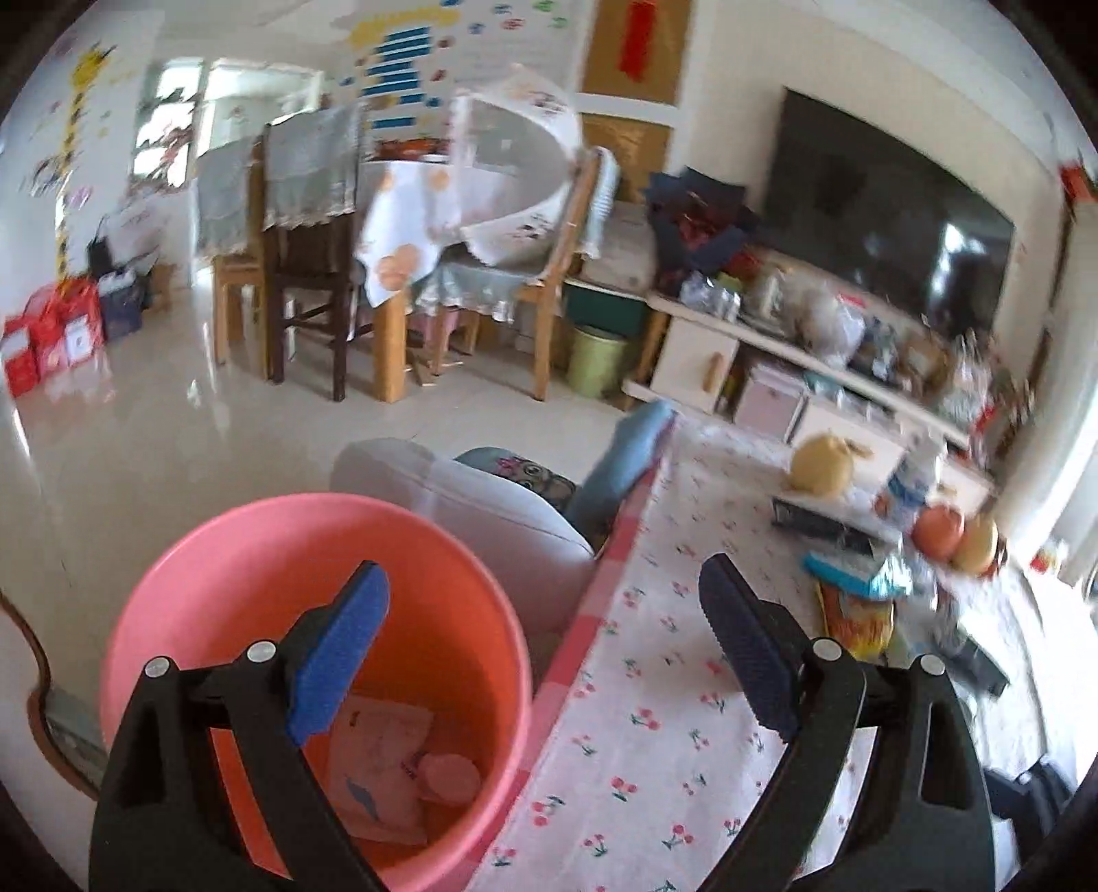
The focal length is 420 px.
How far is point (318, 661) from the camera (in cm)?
6.7
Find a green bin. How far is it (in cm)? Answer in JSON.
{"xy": [596, 351], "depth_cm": 152.5}
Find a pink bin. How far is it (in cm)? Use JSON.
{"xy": [447, 652], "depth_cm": 22.6}
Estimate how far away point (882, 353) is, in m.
1.21
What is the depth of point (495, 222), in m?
1.05
